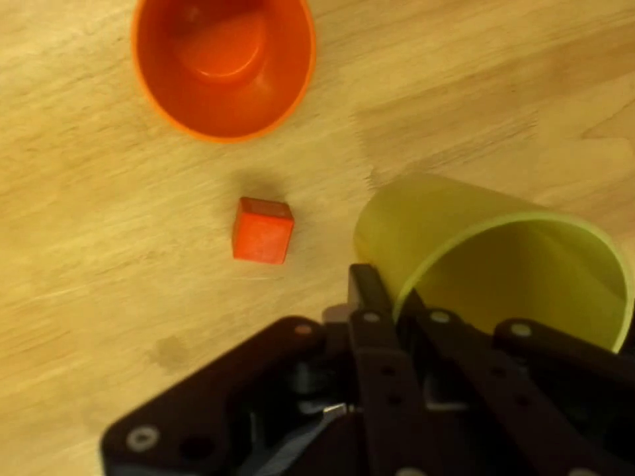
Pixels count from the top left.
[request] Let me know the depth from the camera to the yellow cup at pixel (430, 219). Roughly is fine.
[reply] 6in
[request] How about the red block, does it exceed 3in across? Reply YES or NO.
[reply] NO
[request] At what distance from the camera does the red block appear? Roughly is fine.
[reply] 13in
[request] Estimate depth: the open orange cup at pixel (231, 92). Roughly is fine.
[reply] 11in
